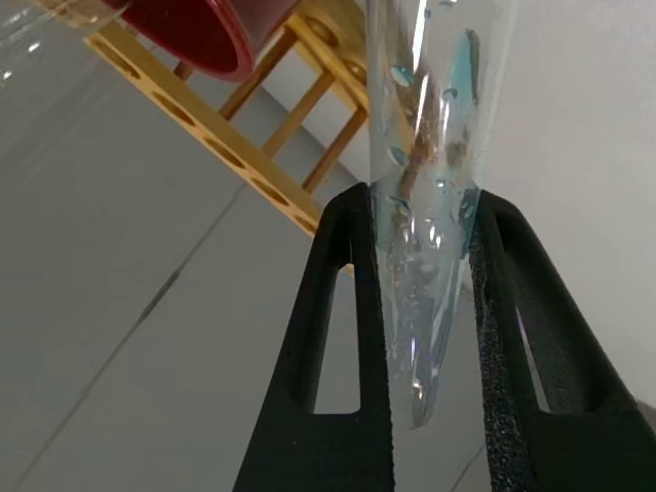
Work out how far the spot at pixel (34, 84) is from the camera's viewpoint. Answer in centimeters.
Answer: 44.3 centimeters or so.
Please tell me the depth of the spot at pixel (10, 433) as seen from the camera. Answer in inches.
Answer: Roughly 19.8 inches from the viewpoint.
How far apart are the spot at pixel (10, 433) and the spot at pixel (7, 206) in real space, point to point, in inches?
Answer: I'd say 6.8 inches.
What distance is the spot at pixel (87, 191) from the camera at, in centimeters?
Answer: Close to 48.0 centimeters.
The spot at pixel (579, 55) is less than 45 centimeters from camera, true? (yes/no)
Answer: yes
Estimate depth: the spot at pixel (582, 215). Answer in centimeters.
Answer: Approximately 33.3 centimeters.
